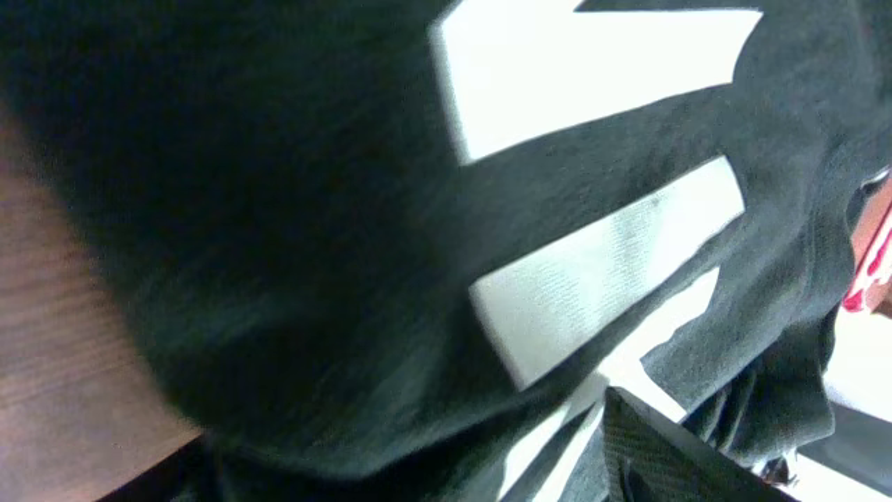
> How far must I translate sideways so my jaws align with the black shirt seen at (279, 209)?
left 2.6 cm
> Compute the depth of the black shirt seen at (279, 209) in camera coordinates.
~7.3 cm
